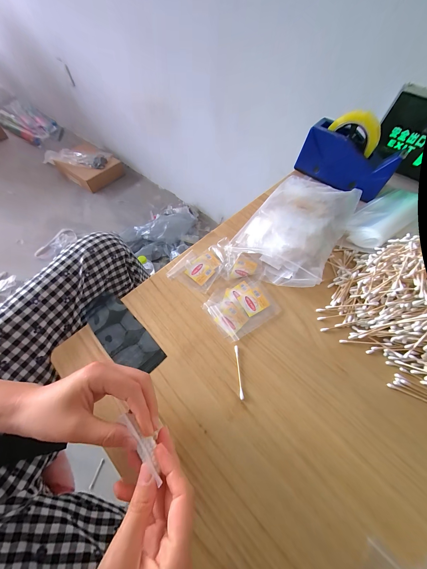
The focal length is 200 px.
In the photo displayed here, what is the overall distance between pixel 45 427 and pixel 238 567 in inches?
9.47

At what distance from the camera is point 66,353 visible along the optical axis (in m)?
0.305

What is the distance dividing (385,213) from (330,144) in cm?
20.0

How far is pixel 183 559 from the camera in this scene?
143 millimetres

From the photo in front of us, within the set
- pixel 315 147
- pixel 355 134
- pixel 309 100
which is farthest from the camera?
pixel 309 100

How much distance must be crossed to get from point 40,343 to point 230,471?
314 mm

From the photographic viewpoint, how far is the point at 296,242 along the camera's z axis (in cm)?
34.7

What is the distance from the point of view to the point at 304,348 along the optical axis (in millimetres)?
315

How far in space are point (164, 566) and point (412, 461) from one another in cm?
30.1

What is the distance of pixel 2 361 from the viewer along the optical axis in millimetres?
274

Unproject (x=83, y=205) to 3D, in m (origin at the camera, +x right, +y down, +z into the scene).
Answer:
(-0.771, -0.467, 1.201)

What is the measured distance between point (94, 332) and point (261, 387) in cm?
26.6

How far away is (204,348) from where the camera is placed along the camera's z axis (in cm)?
30.9

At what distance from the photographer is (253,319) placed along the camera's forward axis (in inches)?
13.03

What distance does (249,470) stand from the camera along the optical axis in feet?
0.799

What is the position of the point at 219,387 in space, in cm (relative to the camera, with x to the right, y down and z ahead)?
(0.9, 14.5, 28.5)

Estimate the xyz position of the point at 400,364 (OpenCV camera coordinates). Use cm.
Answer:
(27.7, 11.9, 30.1)

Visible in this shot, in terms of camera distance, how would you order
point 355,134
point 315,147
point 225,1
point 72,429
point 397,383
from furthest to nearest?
point 315,147 > point 355,134 > point 397,383 > point 225,1 > point 72,429

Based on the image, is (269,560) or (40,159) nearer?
(269,560)

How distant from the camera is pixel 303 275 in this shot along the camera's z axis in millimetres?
341

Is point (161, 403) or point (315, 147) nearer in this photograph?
point (161, 403)

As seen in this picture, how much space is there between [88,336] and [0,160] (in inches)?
76.25

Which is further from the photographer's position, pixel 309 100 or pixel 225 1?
pixel 309 100
